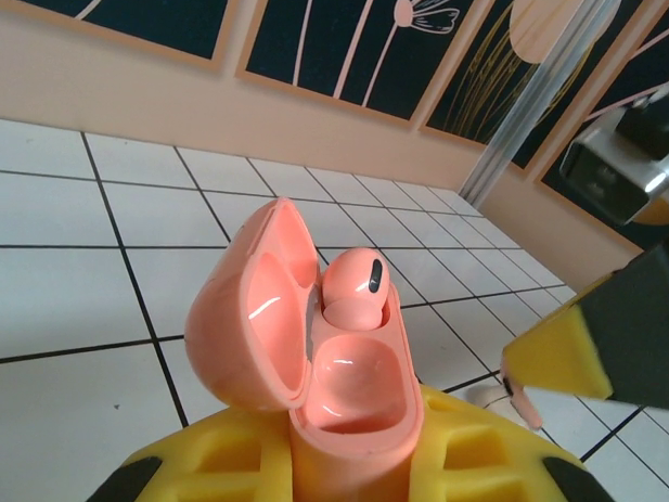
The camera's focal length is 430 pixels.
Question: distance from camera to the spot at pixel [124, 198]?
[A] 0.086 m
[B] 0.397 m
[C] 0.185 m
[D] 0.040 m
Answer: B

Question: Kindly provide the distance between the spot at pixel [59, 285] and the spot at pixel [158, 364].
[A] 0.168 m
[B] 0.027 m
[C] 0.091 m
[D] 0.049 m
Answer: C

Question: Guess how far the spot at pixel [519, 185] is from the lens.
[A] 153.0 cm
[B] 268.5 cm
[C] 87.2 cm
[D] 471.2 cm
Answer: C

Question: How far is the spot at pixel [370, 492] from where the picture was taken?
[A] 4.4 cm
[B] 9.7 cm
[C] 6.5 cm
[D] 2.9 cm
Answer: C

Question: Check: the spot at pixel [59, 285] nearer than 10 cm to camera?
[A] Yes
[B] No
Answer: B

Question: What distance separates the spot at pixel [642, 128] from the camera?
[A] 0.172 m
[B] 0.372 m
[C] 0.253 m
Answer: A

